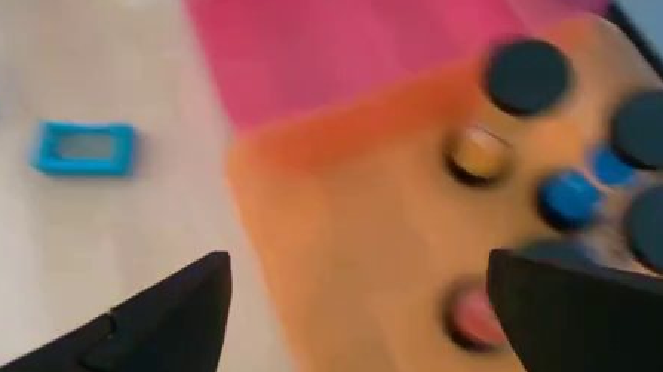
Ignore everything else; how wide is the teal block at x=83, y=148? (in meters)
approximately 0.037 m
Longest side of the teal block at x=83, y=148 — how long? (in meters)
approximately 0.066 m
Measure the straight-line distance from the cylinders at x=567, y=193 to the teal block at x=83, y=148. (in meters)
approximately 0.319 m
